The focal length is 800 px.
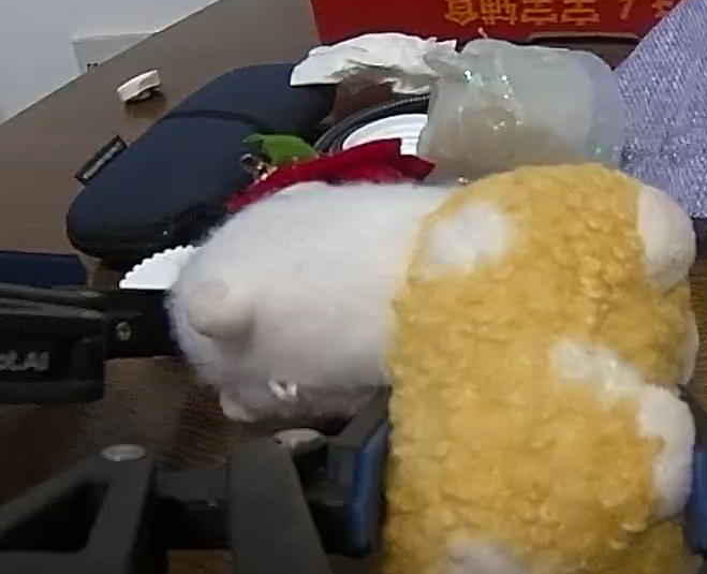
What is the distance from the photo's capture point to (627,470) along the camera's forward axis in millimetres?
100

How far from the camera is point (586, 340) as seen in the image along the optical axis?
11.6cm

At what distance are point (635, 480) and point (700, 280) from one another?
0.139 m

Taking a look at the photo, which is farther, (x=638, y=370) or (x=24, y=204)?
(x=24, y=204)

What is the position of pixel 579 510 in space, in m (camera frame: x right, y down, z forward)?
(0.029, 0.030, 0.099)

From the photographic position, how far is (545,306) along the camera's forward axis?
0.396 feet

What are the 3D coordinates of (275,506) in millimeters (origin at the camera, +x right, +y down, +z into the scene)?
(-9, 24, 85)

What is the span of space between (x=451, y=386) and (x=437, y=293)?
0.021 meters

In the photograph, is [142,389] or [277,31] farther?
[277,31]

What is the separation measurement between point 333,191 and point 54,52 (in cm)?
148.4

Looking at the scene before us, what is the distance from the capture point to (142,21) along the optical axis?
126.7 centimetres

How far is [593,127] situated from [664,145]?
1.19 inches

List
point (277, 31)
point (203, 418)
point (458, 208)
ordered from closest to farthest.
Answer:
1. point (458, 208)
2. point (203, 418)
3. point (277, 31)

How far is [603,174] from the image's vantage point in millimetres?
138

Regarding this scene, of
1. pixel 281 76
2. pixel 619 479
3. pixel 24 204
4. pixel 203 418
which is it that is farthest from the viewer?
pixel 24 204

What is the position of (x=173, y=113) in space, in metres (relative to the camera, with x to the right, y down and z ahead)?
(-0.082, -0.074, 0.342)

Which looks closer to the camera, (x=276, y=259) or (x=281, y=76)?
(x=276, y=259)

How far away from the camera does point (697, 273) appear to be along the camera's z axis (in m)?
0.222

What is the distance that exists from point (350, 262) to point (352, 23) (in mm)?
332

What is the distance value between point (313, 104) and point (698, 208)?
0.185 m

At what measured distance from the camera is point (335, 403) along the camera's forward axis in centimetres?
15.5

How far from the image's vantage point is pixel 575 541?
9.8 cm

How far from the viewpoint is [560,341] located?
0.379ft
